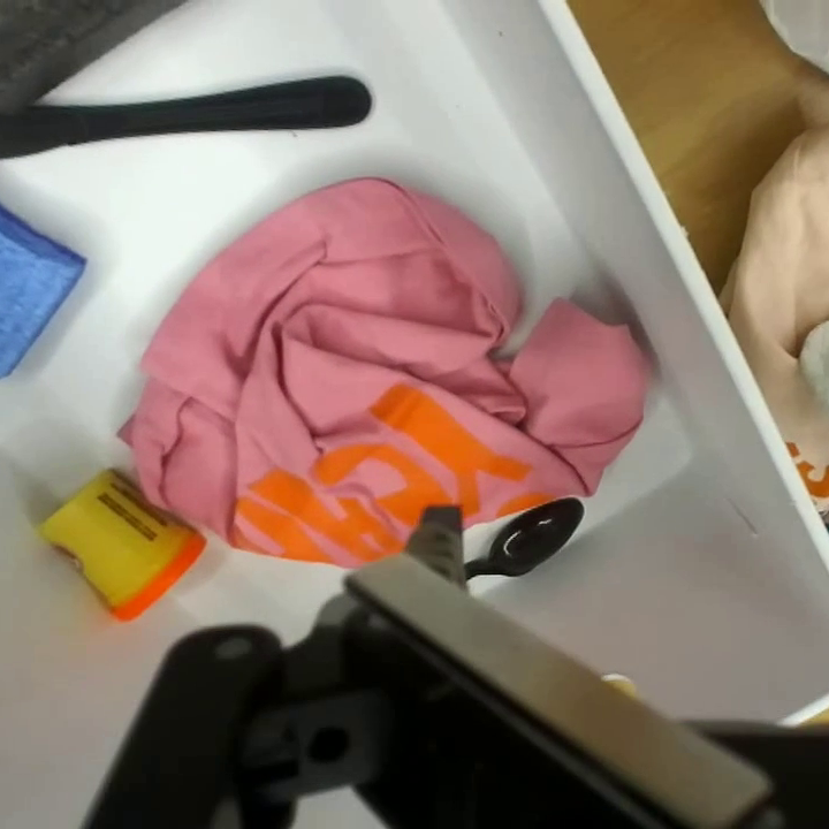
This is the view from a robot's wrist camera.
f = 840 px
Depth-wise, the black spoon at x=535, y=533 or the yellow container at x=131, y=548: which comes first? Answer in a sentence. Of the black spoon at x=535, y=533 and the yellow container at x=131, y=548, the one in front from the camera's view is the yellow container.
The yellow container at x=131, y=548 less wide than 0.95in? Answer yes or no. No
